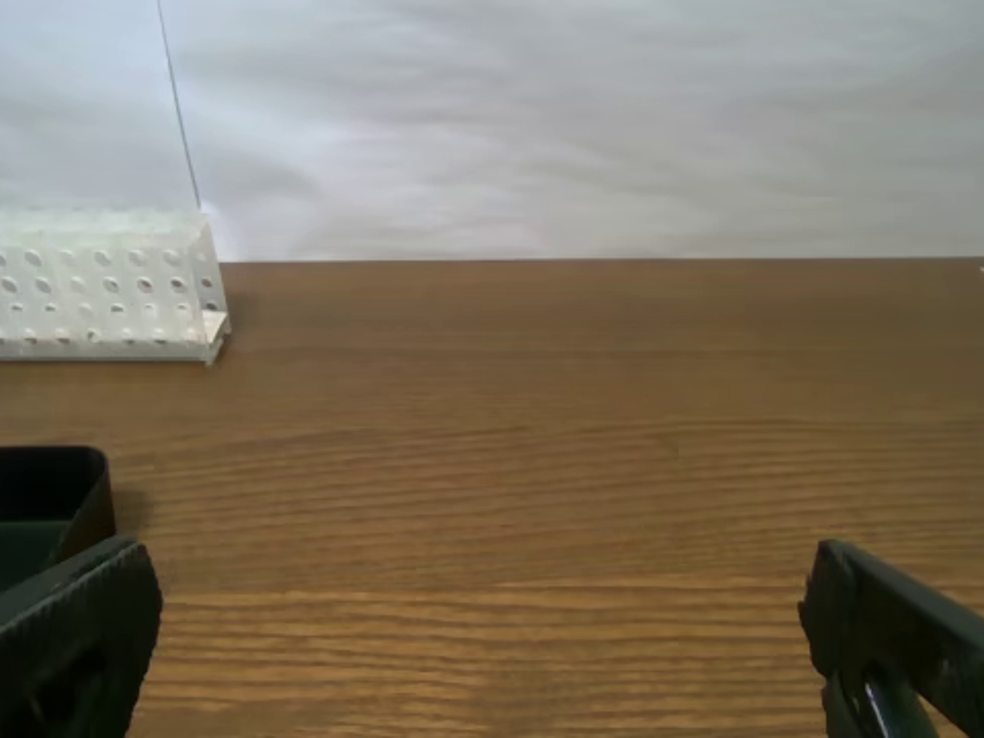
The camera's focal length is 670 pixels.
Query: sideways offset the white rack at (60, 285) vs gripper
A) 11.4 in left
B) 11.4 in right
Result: A
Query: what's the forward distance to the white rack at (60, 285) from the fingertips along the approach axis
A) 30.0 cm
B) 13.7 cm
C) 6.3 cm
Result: A
